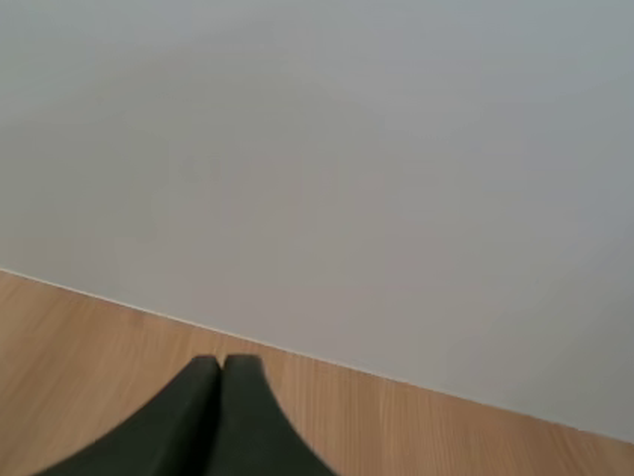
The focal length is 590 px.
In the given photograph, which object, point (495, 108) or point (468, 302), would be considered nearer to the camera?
point (495, 108)

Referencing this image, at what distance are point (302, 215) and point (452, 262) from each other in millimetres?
122

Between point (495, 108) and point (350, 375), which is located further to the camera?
point (350, 375)

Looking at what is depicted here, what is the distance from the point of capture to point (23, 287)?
48.2 centimetres

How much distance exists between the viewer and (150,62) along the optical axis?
399mm

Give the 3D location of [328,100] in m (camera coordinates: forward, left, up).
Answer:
(0.405, -0.008, 0.096)

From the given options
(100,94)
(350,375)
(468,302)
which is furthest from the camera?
(350,375)

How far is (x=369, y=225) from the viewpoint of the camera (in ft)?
1.474

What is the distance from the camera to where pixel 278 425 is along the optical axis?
87 mm

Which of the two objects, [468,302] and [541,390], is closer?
[468,302]

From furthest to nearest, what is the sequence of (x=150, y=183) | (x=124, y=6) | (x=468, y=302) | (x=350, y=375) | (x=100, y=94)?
1. (x=350, y=375)
2. (x=468, y=302)
3. (x=150, y=183)
4. (x=100, y=94)
5. (x=124, y=6)

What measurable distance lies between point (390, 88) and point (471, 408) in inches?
11.40

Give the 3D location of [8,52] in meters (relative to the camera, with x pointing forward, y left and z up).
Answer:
(0.401, 0.220, 0.132)

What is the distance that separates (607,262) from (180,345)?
1.120 feet

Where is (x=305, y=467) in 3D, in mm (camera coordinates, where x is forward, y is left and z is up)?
(72, 1, -28)

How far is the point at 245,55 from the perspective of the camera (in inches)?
15.46

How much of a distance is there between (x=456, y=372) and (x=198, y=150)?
0.288m

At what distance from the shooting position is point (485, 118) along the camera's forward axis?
40.5 centimetres

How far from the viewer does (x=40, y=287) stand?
0.487 m

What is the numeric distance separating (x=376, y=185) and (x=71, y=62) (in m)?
0.235

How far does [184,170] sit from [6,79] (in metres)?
0.144

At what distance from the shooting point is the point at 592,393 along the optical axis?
0.515m

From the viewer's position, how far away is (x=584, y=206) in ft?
1.415
